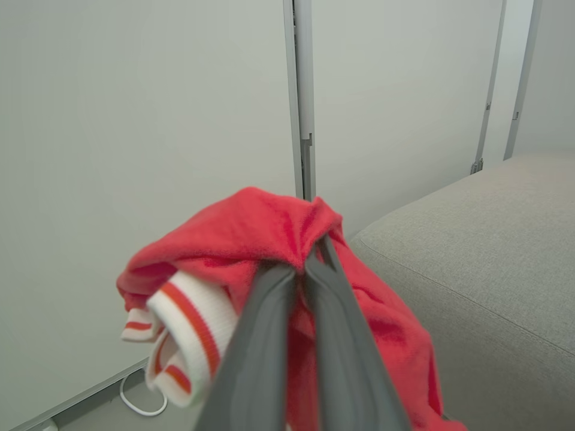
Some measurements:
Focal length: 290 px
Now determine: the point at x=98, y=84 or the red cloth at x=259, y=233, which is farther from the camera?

point at x=98, y=84

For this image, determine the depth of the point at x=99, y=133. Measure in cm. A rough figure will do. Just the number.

50

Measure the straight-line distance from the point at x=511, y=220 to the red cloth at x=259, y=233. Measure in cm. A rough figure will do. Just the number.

61

